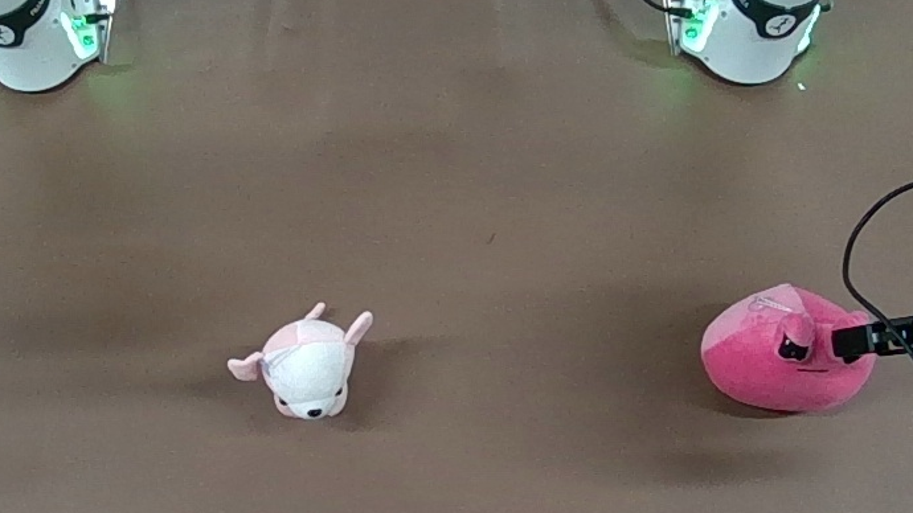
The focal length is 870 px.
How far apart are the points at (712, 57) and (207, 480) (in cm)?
93.6
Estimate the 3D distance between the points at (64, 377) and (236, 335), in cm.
22.9
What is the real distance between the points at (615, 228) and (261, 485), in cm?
59.0
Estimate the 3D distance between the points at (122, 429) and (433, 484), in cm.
40.1
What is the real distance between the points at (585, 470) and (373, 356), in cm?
30.3
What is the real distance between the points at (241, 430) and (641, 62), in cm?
79.8
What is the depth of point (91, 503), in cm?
107.7
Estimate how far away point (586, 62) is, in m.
1.295
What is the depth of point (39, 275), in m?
1.187
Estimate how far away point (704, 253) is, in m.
1.181
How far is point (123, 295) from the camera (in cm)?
117.6
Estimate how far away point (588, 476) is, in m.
1.077
